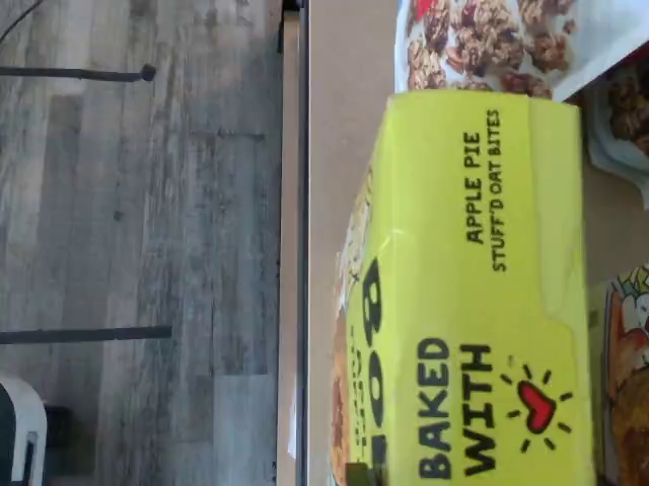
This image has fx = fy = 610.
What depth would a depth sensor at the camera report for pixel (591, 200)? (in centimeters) 32.2
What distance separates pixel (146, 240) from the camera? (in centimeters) 102.8
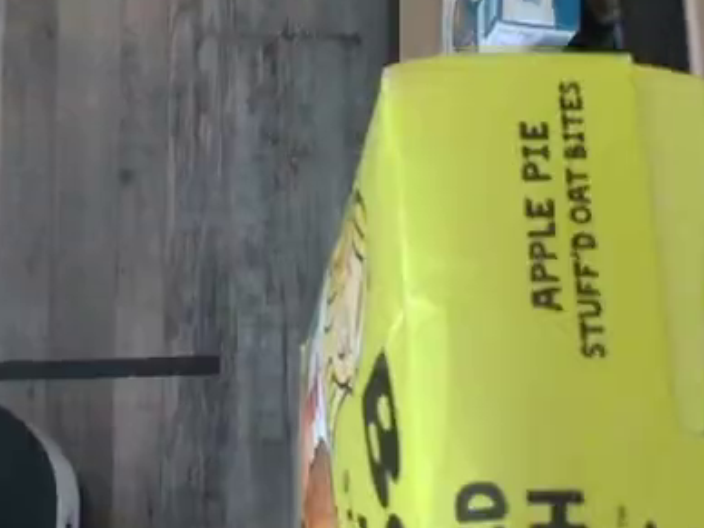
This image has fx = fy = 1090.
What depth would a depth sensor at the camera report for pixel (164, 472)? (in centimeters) 102.7
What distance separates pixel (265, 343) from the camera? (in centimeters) 107.4
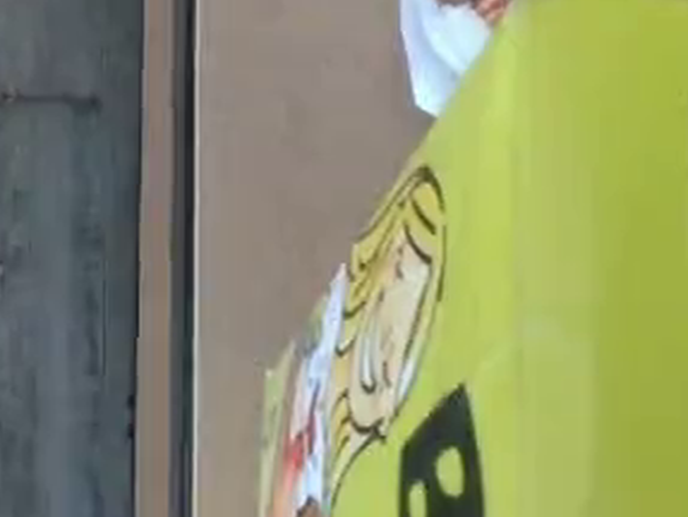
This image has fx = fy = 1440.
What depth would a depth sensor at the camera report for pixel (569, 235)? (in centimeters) 14.6
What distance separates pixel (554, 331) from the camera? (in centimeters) 14.3
